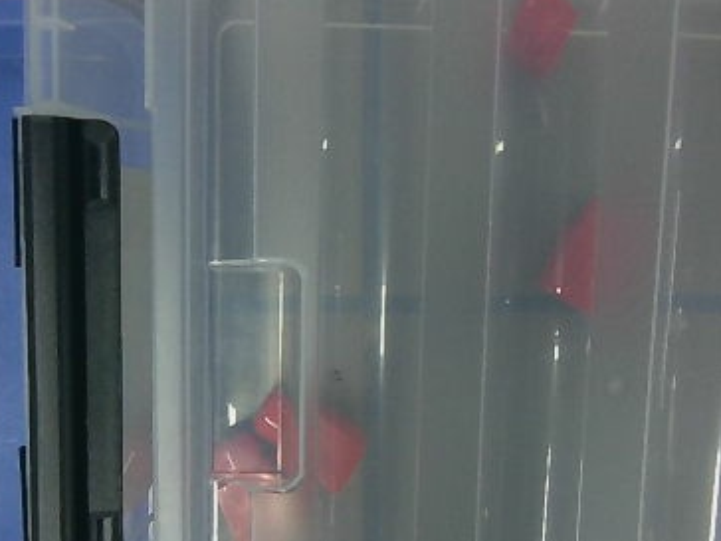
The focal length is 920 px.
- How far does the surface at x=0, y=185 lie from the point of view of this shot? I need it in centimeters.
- The camera is 48.8 centimeters from the surface at x=0, y=185.
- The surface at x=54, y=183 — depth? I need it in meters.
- 0.317 meters from the camera.
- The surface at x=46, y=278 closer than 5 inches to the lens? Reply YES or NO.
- NO
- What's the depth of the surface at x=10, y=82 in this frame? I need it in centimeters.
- Approximately 48.4 centimeters.
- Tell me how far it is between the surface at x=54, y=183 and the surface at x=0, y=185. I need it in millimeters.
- The distance is about 191 millimeters.
